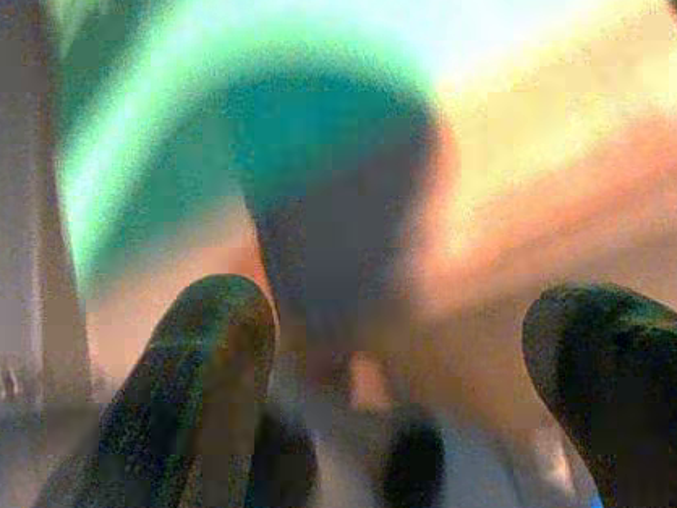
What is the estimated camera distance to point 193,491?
6.3cm

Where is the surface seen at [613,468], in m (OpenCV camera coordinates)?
(0.035, 0.028, 0.081)

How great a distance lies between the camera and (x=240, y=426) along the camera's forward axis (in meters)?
0.08

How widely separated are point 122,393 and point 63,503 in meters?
0.01

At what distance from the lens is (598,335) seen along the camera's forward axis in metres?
0.08

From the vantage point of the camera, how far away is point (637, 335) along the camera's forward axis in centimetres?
7.6

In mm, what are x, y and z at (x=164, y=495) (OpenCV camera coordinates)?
(-16, 22, 59)

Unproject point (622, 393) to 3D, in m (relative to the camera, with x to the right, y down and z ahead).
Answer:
(0.034, 0.017, 0.076)

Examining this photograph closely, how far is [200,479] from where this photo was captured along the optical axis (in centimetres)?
6.5

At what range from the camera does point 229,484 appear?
3.01 inches

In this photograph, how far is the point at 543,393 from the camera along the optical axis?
10.2cm

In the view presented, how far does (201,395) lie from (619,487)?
5.4 cm

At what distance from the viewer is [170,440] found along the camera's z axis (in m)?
0.06

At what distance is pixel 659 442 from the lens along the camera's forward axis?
69 mm
